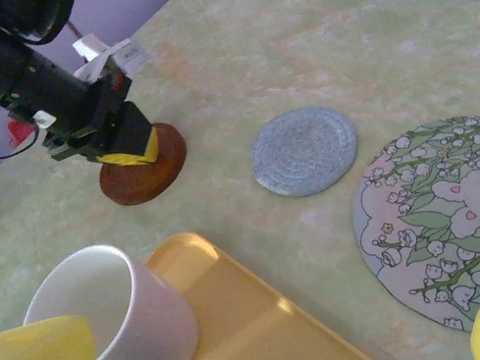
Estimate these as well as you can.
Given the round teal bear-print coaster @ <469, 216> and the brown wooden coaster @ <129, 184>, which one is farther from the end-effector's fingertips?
the brown wooden coaster
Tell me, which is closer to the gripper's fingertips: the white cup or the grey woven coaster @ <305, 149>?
the white cup
